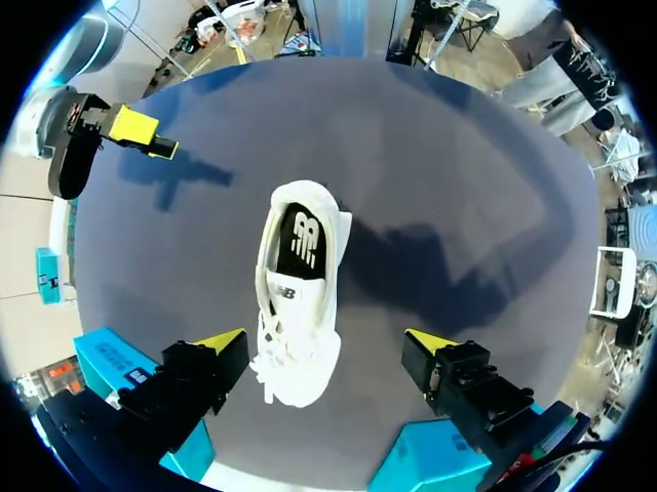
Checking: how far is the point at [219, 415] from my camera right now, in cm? Approximately 31 cm.
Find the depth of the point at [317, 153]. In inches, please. About 11 in from the camera.
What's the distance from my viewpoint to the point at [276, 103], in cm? 29 cm.
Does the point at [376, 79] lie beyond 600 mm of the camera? no
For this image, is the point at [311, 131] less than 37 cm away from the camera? yes
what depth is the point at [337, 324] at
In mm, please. I'd estimate 285 mm.
